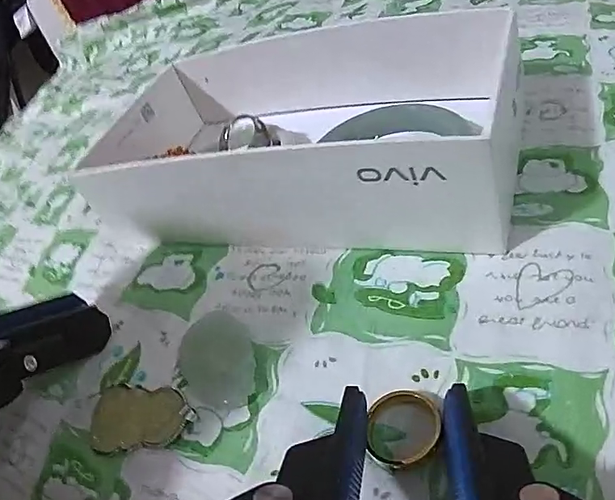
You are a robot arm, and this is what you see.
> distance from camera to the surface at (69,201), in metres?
0.290 metres
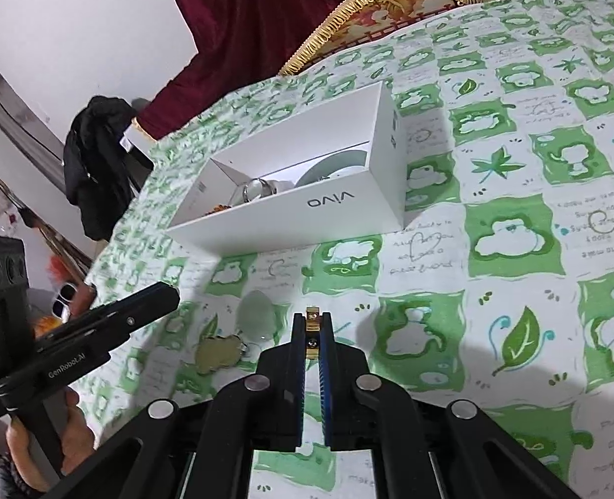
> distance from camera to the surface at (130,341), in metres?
0.258 metres
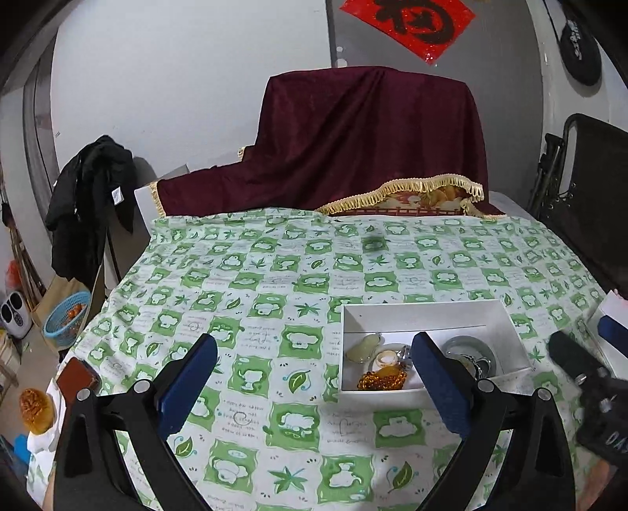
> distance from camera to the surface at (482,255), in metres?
0.344 metres
